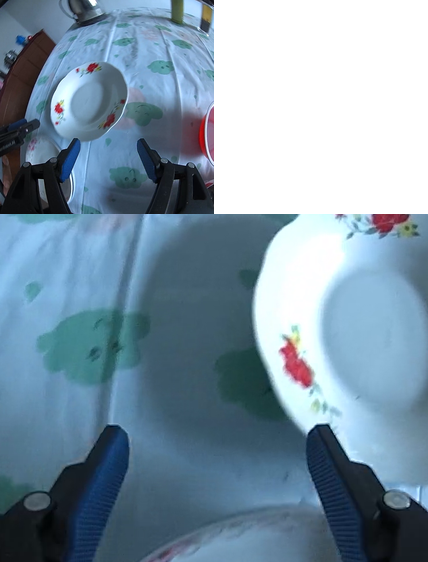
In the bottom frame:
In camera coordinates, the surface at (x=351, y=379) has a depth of 7.5 inches.
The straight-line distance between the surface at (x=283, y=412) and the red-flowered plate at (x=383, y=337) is 3.2 inches.
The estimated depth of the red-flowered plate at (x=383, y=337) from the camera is 7.8 inches.
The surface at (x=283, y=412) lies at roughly 7.4 inches from the camera.
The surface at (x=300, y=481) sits 7.1 inches from the camera.
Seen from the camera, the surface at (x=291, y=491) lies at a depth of 7.1 inches.
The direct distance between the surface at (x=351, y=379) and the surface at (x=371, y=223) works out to 4.0 inches.
